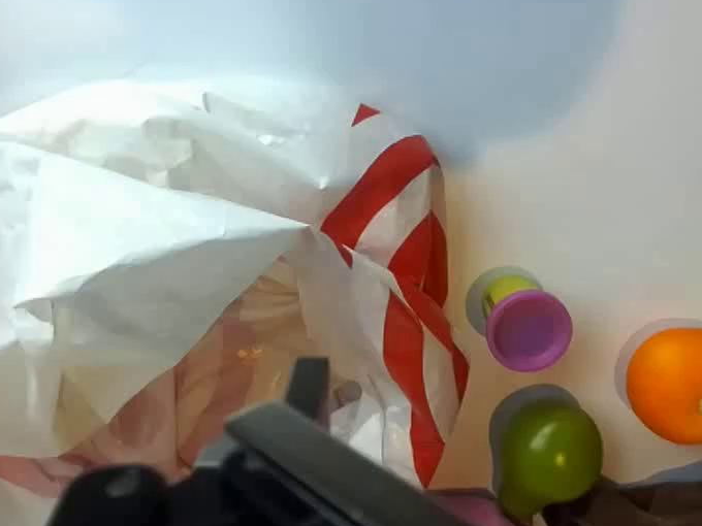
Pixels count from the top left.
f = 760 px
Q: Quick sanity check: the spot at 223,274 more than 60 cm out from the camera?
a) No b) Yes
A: a
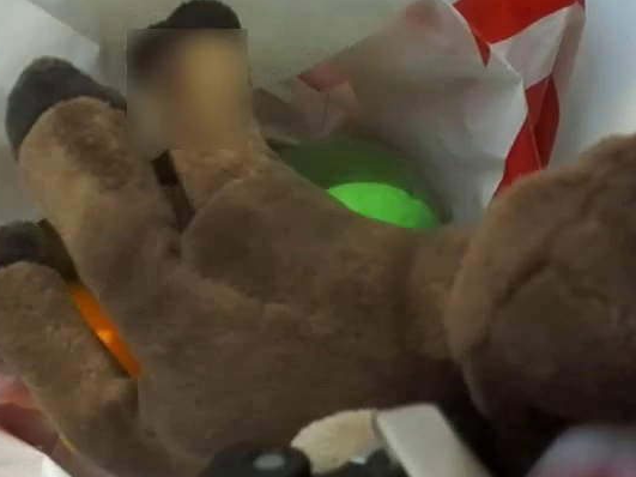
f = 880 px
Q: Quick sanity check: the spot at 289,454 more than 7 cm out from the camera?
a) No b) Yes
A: b
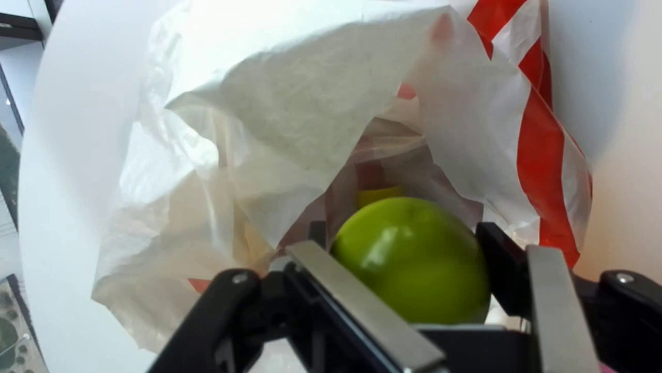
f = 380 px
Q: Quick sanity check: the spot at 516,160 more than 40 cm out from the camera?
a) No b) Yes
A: a
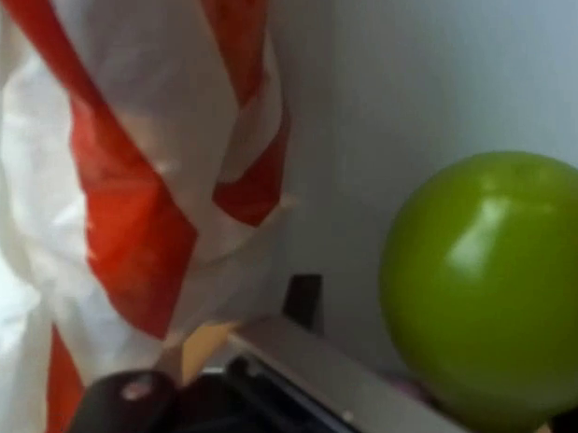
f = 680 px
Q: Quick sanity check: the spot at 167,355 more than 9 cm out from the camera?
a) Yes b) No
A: a
